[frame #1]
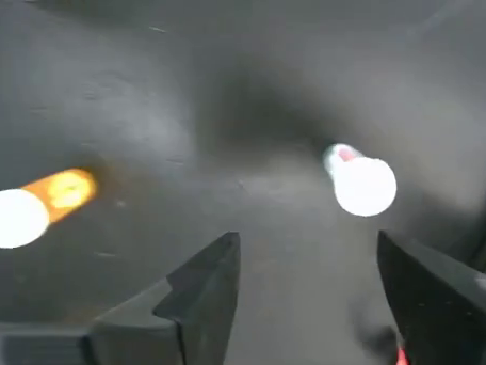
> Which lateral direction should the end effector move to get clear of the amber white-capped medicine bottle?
Right
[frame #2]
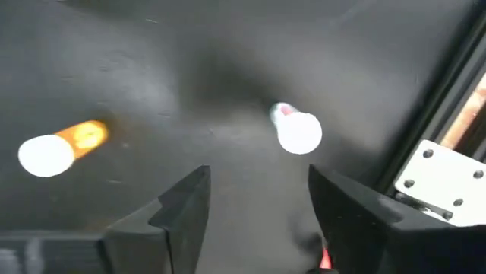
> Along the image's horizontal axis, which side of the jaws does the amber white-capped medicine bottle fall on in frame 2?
Left
